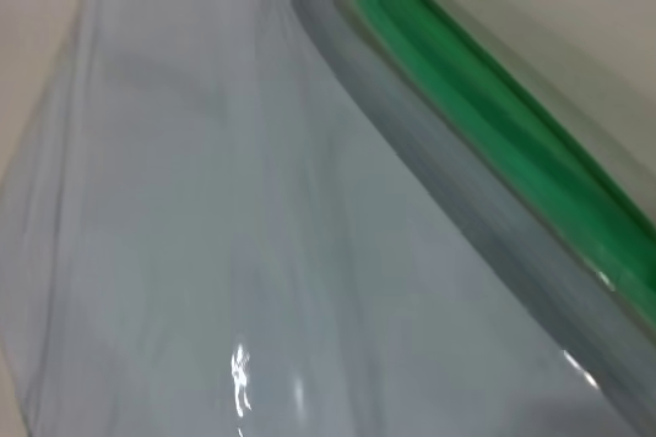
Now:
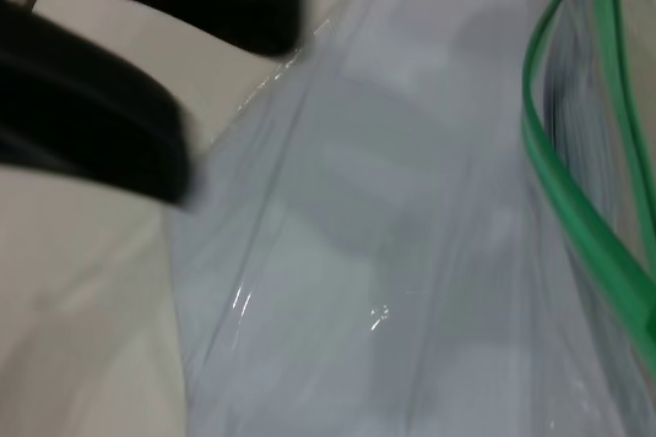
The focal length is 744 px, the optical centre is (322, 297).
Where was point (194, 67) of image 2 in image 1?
out of view
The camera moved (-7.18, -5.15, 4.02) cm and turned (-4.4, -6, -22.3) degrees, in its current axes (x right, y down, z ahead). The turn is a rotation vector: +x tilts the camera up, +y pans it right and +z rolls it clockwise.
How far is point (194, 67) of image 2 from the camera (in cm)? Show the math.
In image 1: out of view, so can't triangulate
Depth: about 38.2 cm
